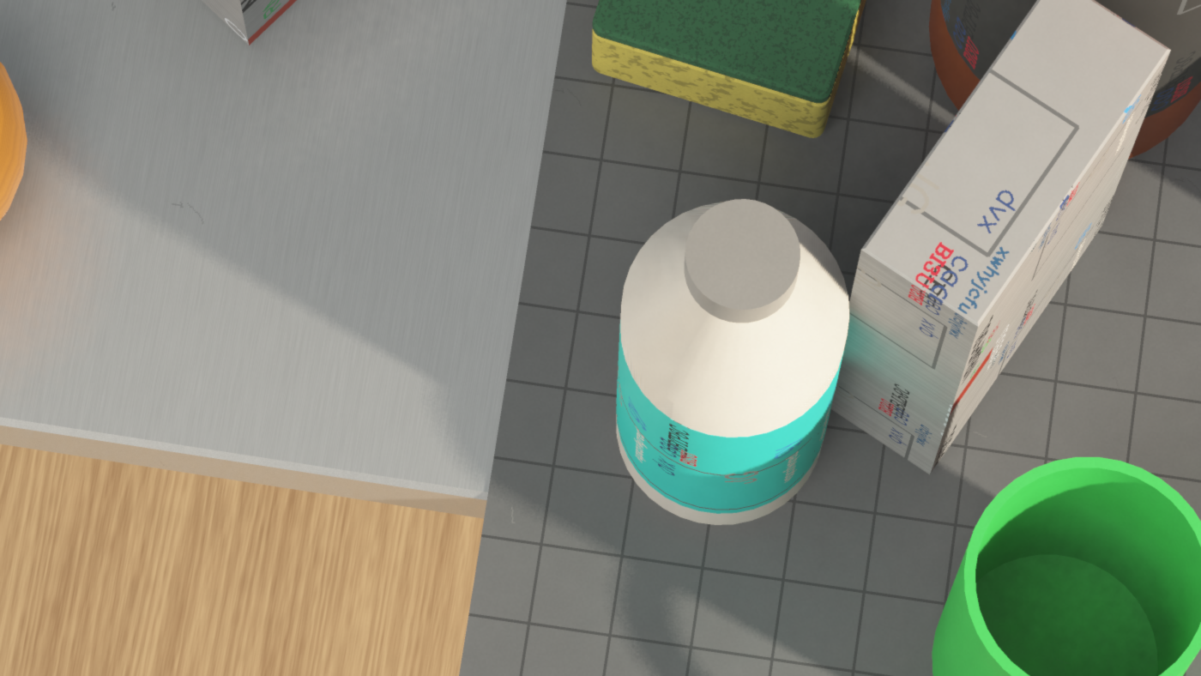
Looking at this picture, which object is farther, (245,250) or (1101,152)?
(245,250)

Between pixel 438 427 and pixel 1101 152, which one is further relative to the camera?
pixel 438 427

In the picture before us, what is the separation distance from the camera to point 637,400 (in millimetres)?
1278

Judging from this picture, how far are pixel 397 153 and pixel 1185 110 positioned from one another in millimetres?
237

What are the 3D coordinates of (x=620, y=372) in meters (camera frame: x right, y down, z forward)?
(0.006, 0.010, 1.294)

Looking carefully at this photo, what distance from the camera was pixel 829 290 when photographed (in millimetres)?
1241

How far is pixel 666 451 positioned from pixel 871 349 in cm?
6.4

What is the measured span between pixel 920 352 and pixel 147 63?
27.8 centimetres

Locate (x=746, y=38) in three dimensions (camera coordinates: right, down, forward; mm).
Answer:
(43, -88, 1361)

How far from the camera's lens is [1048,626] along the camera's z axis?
53.21 inches

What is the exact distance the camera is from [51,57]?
1.40m

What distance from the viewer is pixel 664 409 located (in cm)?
125.8

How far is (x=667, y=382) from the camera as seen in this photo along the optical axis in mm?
1241

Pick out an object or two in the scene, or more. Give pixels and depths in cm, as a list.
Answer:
- bottle (728,360): 122.5 cm

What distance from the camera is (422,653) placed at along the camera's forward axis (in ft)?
6.95

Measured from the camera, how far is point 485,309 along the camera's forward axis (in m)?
1.38

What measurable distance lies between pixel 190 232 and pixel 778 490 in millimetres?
196

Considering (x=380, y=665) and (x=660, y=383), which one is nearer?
(x=660, y=383)
